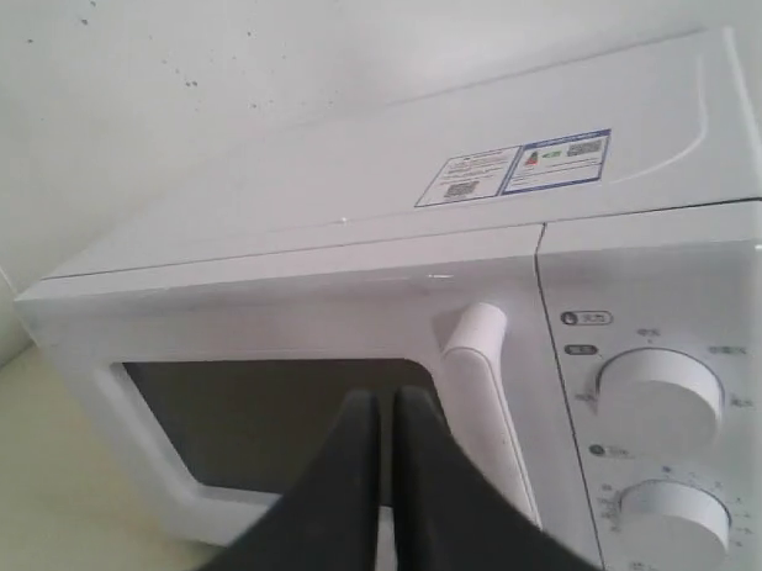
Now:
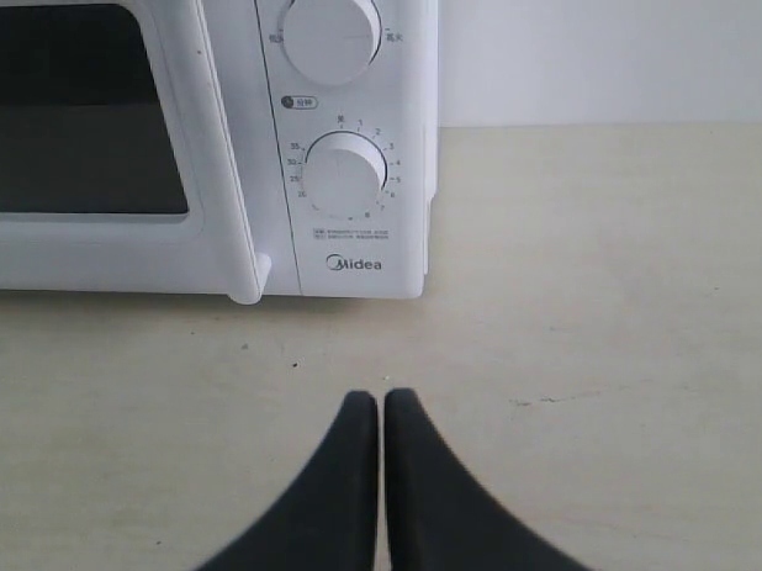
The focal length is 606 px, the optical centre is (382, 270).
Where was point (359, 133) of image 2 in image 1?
[692, 485]
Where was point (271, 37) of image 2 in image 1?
[578, 396]
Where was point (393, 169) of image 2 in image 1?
[740, 520]
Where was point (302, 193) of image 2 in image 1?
[615, 528]
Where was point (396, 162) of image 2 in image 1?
[744, 514]
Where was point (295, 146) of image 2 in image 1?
[607, 487]
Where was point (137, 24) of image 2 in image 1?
[429, 374]
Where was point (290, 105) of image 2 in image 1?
[600, 453]
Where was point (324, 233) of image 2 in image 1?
[644, 567]
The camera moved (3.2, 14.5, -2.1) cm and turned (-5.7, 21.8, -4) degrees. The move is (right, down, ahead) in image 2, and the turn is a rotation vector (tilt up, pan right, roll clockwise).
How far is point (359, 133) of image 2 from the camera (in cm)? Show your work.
In image 1: (692, 485)
Lens distortion: small
Corrected for the turn = (692, 485) rotated by (5.7, -21.8, 4) degrees = (422, 412)
Parallax in y = 412 − 133 = 279 px
Pixels from centre = 412 − 270 = 142 px
Depth = (focal length × move down − pixels from centre × move ahead) ÷ parallax = (606 × 14.5 − 142 × (-2.1)) ÷ 279 = (8787 − (-298.2)) ÷ 279 = 9085.2 ÷ 279 = 32.6 cm
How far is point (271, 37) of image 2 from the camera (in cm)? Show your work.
In image 1: (578, 396)
Lens distortion: small
Corrected for the turn = (578, 396) rotated by (5.7, -21.8, 4) degrees = (333, 334)
Parallax in y = 334 − 37 = 297 px
Pixels from centre = 334 − 270 = 64 px
Depth = (focal length × move down − pixels from centre × move ahead) ÷ parallax = (606 × 14.5 − 64 × (-2.1)) ÷ 297 = (8787 − (-134.4)) ÷ 297 = 8921.4 ÷ 297 = 30.0 cm
